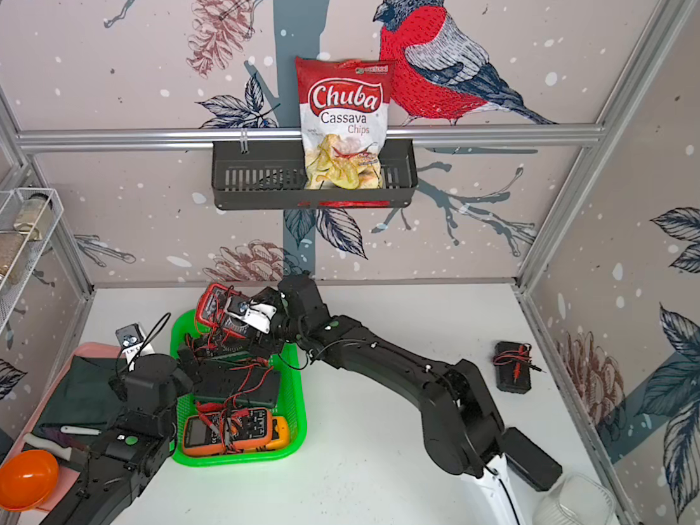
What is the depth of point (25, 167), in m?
0.964
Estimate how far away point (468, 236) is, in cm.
119.9
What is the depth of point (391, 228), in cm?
117.8
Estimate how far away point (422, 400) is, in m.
0.577
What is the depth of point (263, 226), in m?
1.155
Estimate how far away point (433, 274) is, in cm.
126.4
